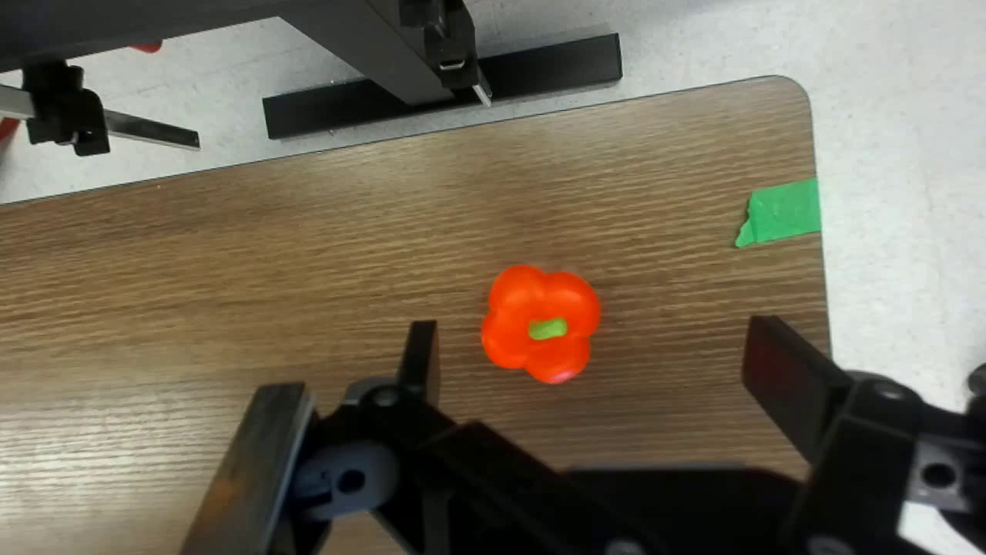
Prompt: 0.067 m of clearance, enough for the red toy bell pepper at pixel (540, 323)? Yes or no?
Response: yes

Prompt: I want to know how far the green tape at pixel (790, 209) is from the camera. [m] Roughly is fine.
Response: 0.27 m

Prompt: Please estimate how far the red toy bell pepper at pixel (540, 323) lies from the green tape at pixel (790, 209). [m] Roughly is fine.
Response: 0.14 m

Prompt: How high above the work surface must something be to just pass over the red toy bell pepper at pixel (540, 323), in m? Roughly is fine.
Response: 0.06 m

